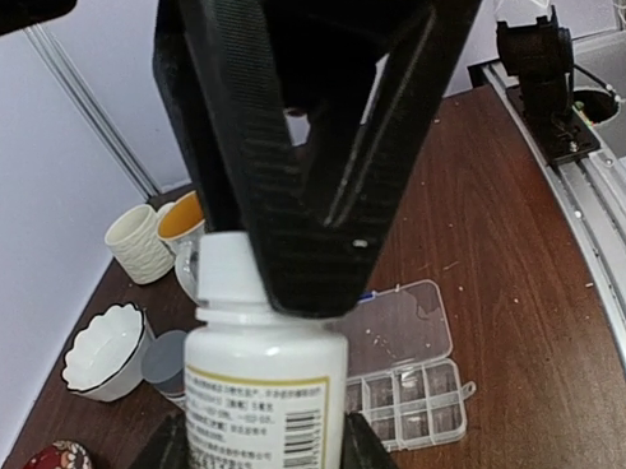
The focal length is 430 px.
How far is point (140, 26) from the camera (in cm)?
72.7
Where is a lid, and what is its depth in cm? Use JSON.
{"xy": [395, 328], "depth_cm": 36.9}
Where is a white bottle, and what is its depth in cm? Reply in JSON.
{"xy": [265, 371], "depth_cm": 7.0}
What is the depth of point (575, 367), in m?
0.246
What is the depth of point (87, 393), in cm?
44.2
